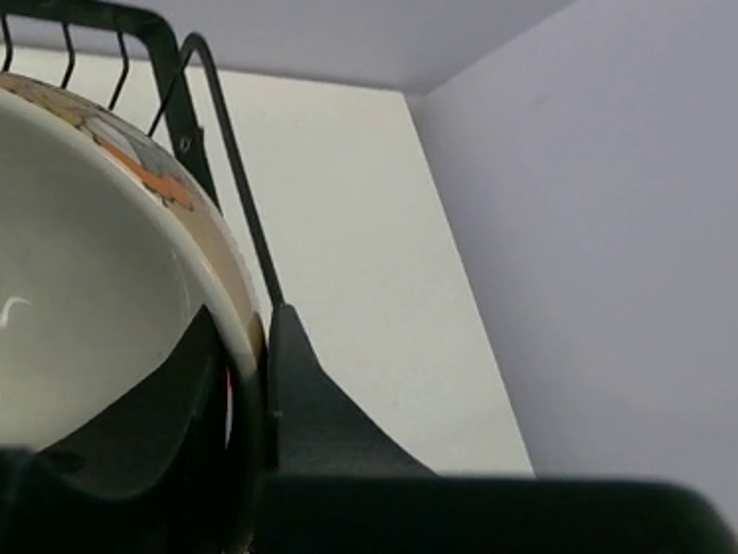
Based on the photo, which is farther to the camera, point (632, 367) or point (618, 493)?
point (632, 367)

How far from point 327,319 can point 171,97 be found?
0.887 feet

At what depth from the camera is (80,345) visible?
0.159 metres

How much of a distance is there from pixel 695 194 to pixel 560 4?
18.7cm

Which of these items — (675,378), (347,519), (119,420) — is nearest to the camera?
(347,519)

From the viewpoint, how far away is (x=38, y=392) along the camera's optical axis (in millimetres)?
160

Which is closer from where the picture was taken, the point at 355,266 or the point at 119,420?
the point at 119,420

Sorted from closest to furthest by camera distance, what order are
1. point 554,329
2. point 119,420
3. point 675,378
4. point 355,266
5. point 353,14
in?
point 119,420, point 353,14, point 355,266, point 675,378, point 554,329

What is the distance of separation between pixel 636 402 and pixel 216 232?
0.593 metres

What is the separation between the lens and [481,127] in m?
0.718

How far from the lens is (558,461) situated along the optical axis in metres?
0.703

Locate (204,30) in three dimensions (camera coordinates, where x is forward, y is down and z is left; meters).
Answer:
(0.490, -0.161, 0.107)

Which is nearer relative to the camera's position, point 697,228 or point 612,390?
point 697,228

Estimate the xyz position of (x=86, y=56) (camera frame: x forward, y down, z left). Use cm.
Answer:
(45.8, -13.7, 17.6)

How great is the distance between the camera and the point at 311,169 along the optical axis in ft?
1.911

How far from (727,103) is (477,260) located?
24.4cm

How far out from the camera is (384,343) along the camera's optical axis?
1.914ft

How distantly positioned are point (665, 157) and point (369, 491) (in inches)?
25.22

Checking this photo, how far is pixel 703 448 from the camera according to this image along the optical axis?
0.631 m

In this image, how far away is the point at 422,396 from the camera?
597mm

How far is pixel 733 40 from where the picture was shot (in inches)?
23.05

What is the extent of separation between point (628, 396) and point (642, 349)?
0.042 meters

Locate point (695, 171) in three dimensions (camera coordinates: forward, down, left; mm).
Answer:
(612, -82, -246)
